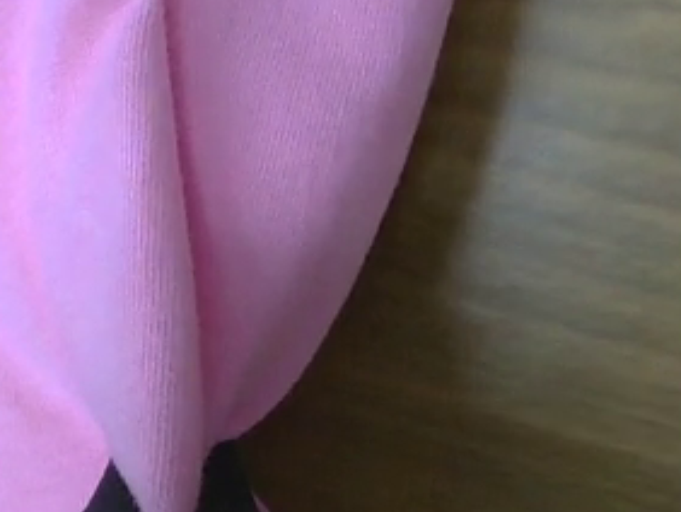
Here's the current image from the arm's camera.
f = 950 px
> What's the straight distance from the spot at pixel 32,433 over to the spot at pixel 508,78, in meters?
0.095
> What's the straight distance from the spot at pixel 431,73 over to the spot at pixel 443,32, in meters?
0.006
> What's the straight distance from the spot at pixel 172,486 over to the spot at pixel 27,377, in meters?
0.052
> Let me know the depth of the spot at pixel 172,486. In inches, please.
4.5
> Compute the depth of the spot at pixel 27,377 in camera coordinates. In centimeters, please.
15.5
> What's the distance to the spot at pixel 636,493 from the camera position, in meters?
0.147
